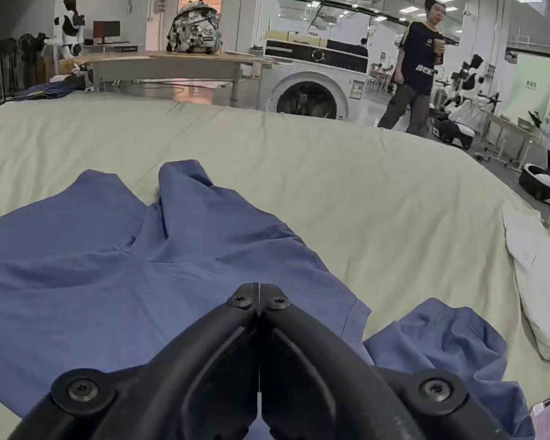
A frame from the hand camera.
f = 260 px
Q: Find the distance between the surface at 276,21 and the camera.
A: 6250 millimetres.
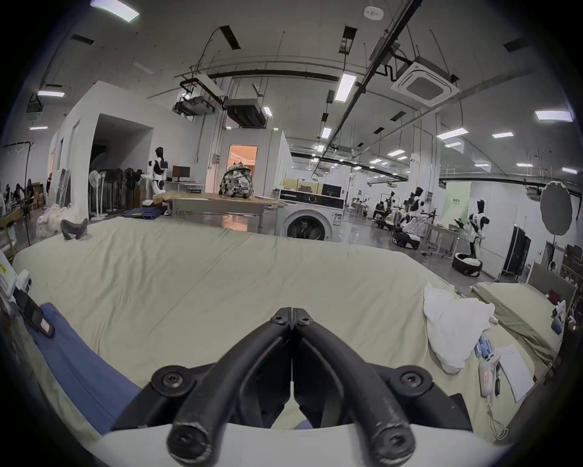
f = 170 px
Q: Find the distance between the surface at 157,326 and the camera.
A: 249 millimetres.
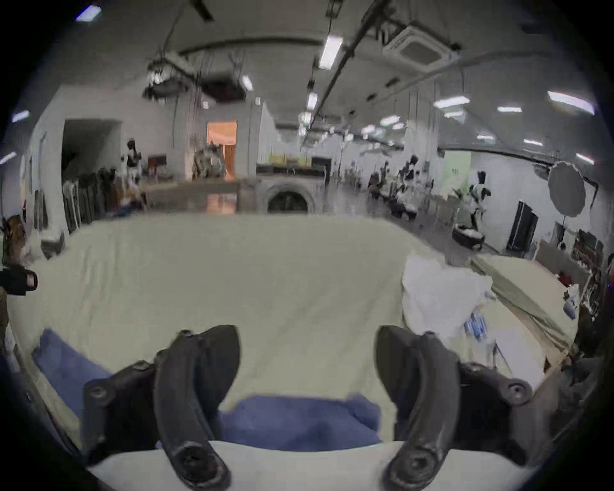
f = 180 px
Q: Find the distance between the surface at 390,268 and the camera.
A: 535 millimetres.
